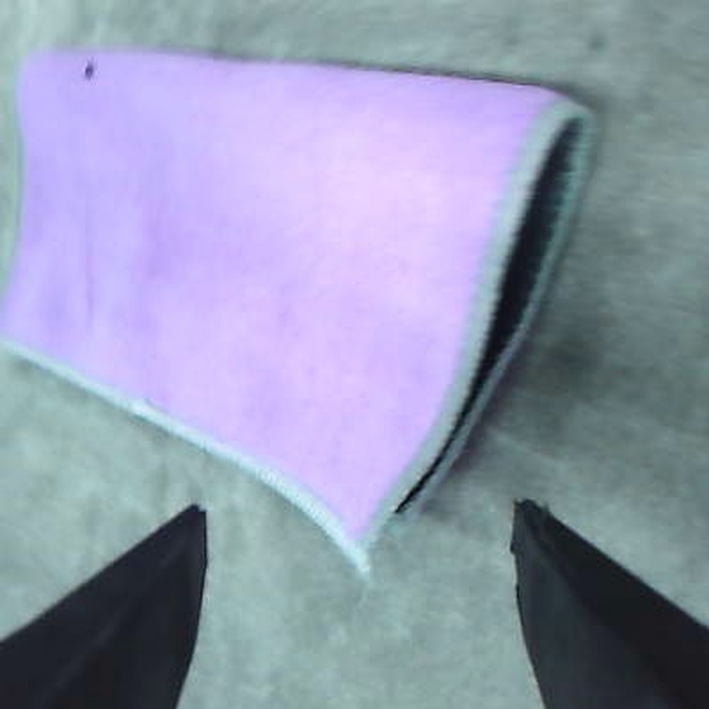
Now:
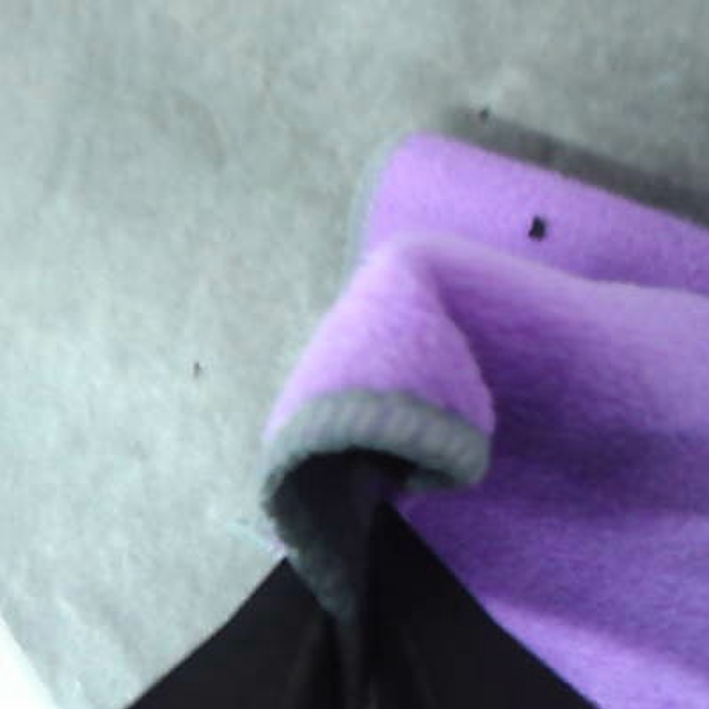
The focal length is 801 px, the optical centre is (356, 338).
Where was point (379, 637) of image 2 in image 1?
on the gripper
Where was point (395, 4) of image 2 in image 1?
[48, 12]
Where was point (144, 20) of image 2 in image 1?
out of view
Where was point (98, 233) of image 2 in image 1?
out of view
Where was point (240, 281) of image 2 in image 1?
out of view
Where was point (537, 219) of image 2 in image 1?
[88, 65]
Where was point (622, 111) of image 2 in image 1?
[144, 23]
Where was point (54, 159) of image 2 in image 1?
out of view
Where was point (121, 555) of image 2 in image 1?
out of view
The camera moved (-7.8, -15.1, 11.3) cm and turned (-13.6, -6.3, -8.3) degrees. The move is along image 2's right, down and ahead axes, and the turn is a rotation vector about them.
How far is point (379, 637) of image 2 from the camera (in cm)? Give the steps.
In image 1: it moves with the camera, so can't triangulate
Estimated depth ≈ 9.9 cm
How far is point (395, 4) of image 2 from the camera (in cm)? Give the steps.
In image 1: (48, 12)
Lens distortion: small
With the camera's turn undone = (48, 12) rotated by (13.6, 6.3, 8.3) degrees = (179, -263)
Shift in y = -263 - 4 = -267 px
Pixels from centre = -263 - 338 = -601 px
Depth = (focal length * move down - pixels from centre * move ahead) / shift = (801 * (-15.1) - (-601) * 11.3) / (-267) = (-12095.1 - (-6791.3)) / (-267) = -5303.8 / (-267) = 19.9 cm
